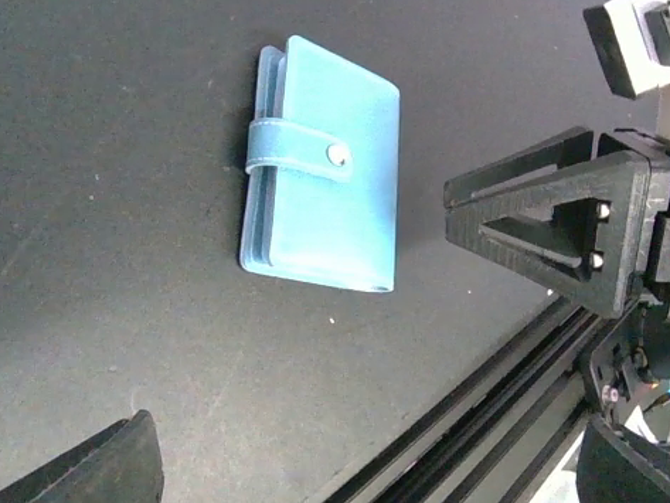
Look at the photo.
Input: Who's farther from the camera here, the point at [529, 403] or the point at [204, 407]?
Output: The point at [529, 403] is the farther one.
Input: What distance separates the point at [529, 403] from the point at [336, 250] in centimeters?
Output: ~19.4 cm
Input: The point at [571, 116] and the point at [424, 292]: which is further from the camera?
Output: The point at [571, 116] is further.
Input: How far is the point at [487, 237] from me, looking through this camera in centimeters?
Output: It's about 23.4 cm away.
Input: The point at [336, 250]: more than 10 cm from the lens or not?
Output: Yes
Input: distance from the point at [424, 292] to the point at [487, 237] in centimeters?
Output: Around 7.8 cm.
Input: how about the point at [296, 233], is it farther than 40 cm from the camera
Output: No
